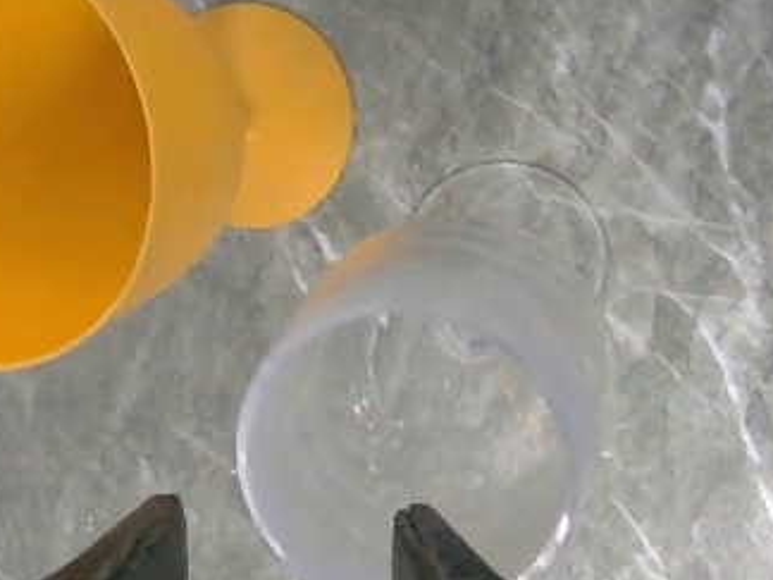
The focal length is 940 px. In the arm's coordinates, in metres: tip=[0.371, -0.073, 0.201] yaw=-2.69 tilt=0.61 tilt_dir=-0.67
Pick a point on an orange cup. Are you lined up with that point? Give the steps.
Orange cup: at (13, 139)
Where the gripper would land if lowered straight down: (478, 279)
Error right in the image: about -0.102 m
Error up in the image: about 0.051 m
Image right, in the arm's axes = (cos(yaw), sin(yaw)) = (cos(-2.69), sin(-2.69)) = (-0.900, -0.436)
Image up, in the arm's axes = (-sin(yaw), cos(yaw)) = (0.436, -0.900)
Move = error right * image right + error up * image up = -0.102 * (-0.900, -0.436) + 0.051 * (0.436, -0.900) = (0.114, -0.001) m
New position = tip + move = (0.371, -0.073) + (0.114, -0.001) = (0.485, -0.074) m
Length of the move = sqrt(0.114^2 + (-0.001)^2) = 0.114 m
Lined up (within 0.02 m)? 0.114 >= 0.02, so no
